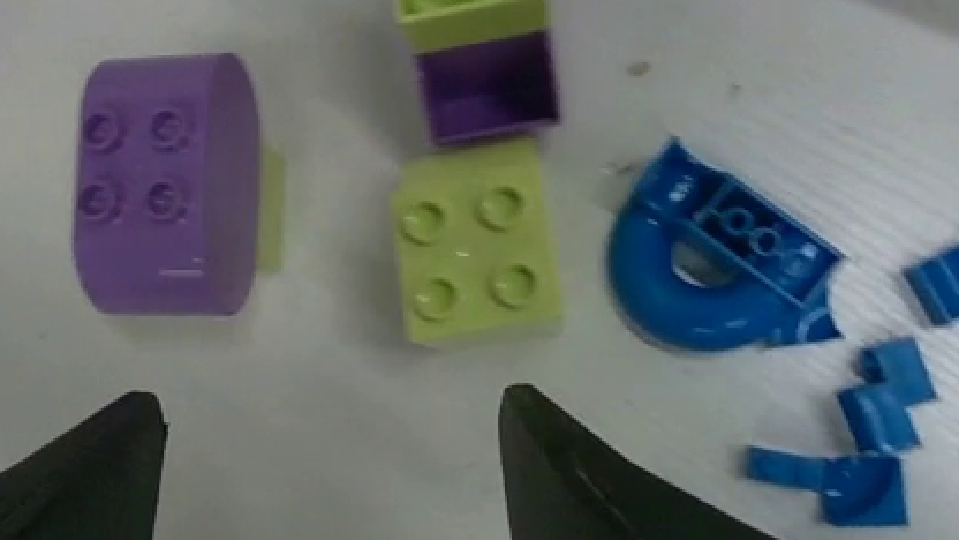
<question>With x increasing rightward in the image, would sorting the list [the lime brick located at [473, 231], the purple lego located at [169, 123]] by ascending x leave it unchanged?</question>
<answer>no</answer>
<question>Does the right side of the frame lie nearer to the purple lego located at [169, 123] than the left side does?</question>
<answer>no</answer>
